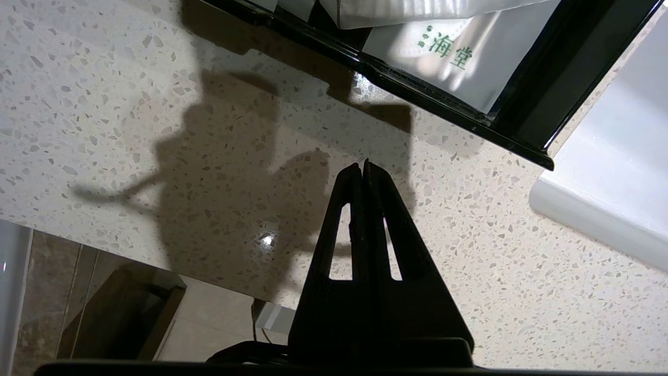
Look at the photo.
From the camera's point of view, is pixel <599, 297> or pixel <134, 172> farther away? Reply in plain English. Pixel <599, 297> is more distant.
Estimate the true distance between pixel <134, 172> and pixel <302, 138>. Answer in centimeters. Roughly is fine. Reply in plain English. That's roughly 9 cm.
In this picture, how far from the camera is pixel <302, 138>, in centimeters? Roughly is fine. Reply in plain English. 18 cm.
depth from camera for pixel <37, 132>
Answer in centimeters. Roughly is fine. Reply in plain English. About 17 cm from the camera.
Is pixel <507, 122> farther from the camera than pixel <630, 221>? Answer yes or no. No
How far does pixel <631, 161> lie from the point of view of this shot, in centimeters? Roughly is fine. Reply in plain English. Approximately 36 cm.
